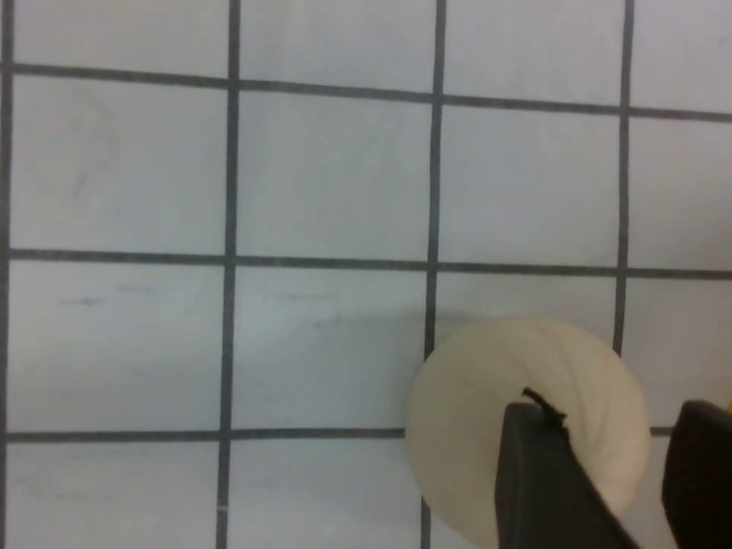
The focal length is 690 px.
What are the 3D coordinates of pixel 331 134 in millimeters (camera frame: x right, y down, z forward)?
(-8, -33, 163)

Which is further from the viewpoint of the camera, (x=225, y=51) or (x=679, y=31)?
(x=679, y=31)

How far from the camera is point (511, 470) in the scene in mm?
105

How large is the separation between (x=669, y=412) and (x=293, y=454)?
0.10 metres

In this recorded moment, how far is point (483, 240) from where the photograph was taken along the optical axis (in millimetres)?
170

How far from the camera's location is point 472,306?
170mm

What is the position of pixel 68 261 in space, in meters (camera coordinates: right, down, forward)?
(-0.066, -0.003, 0.151)

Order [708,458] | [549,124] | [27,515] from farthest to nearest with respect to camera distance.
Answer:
[549,124] > [27,515] > [708,458]

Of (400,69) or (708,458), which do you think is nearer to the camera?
(708,458)

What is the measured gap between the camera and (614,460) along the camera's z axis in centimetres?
14.2

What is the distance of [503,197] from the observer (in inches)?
6.74

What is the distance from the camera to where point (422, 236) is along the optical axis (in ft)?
0.55

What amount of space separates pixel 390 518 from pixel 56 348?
0.285 ft

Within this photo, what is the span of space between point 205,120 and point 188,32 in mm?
20

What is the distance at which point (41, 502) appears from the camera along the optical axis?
150 millimetres

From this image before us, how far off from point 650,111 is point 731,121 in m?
0.02

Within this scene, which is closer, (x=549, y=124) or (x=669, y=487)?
(x=669, y=487)

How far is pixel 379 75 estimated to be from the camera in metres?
0.17

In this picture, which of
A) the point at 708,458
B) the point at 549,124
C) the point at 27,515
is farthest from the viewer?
the point at 549,124

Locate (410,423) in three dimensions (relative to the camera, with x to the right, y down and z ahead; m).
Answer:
(0.010, 0.034, 0.155)

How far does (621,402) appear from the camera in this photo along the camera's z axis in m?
0.15

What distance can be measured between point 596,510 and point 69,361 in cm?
11.5

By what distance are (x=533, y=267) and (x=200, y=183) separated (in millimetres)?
83
